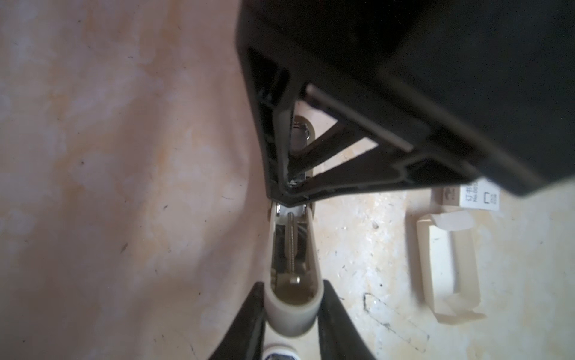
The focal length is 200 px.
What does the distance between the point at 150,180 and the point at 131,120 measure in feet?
0.128

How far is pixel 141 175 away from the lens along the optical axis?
13.3cm

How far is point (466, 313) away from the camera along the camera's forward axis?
13.1 centimetres

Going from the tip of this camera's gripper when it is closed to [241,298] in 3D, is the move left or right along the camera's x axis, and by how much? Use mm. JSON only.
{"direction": "left", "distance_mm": 33}

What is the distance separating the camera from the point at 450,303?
14.1 centimetres

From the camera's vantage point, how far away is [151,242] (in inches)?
5.18

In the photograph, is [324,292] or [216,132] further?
[216,132]

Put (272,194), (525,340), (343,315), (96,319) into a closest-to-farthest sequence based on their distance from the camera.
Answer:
(343,315)
(272,194)
(96,319)
(525,340)

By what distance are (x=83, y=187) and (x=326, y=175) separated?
0.510ft

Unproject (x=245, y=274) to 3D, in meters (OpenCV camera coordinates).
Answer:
(-0.031, 0.061, 0.135)

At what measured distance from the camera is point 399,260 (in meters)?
0.145

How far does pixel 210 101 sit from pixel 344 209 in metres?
0.117

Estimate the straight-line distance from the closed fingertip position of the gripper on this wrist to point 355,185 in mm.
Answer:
58

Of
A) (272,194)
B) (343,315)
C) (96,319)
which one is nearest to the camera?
(343,315)

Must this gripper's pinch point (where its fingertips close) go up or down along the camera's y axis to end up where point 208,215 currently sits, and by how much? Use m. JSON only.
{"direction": "up", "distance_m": 0.027}

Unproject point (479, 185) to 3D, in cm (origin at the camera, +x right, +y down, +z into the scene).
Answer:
(12.5, 0.5, 13.6)

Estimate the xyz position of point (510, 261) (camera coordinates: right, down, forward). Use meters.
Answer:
(0.165, 0.060, 0.153)

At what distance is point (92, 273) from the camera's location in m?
0.127

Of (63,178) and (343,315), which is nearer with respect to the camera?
(343,315)

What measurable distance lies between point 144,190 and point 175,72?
7.7 cm

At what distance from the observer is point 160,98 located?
13.7 cm

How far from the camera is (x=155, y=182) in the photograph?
134mm

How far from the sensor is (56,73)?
13.2 cm

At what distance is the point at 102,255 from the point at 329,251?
0.147 metres

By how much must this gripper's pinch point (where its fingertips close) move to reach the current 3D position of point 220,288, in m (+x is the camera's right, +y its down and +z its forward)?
(-0.046, 0.017, 0.040)

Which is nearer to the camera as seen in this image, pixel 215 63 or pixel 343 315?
pixel 343 315

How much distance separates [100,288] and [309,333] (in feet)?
0.450
